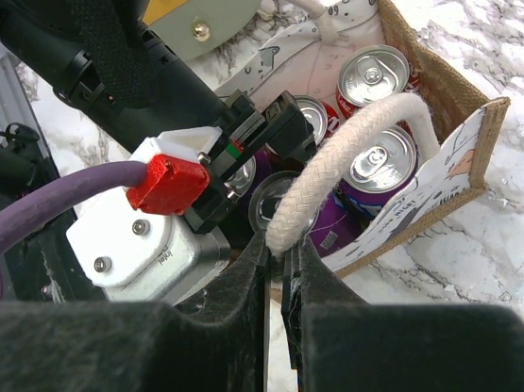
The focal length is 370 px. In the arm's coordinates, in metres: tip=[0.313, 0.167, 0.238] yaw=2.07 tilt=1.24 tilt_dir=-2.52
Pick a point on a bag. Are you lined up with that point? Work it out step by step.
Bag: at (457, 105)
Going straight down, the gripper lands at: (368, 285)
Gap right in the picture ≈ 0.085 m
Gap up in the picture ≈ 0.099 m
Picture right, in the arm's axes = (cos(yaw), sin(yaw)) = (cos(2.07), sin(2.07)) = (-0.479, 0.878)
Picture up, in the arm's axes = (-sin(yaw), cos(yaw)) = (-0.878, -0.479)
Move = gap right × picture right + gap up × picture up = 0.085 × (-0.479, 0.878) + 0.099 × (-0.878, -0.479) = (-0.128, 0.027) m
Target = tip + move = (0.313, 0.167) + (-0.128, 0.027) = (0.185, 0.194) m
Distance to move = √((-0.128)² + 0.027²) = 0.131 m
Lined up (within 0.02 m)? 0.131 ≥ 0.02, so no
